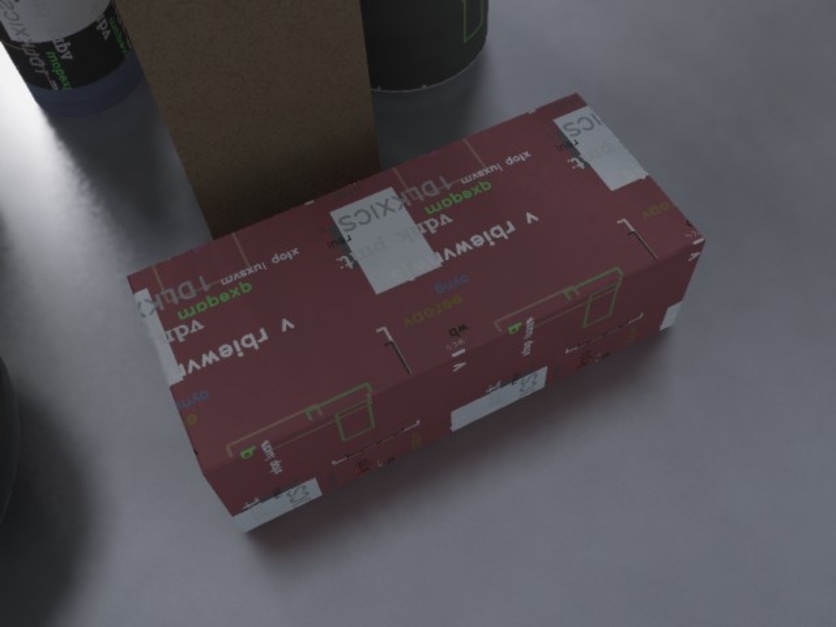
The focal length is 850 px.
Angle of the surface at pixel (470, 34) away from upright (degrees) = 0°
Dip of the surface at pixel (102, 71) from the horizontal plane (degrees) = 90°
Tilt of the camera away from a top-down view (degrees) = 32°
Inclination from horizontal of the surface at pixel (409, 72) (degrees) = 90°
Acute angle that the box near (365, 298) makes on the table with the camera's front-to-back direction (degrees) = 68°
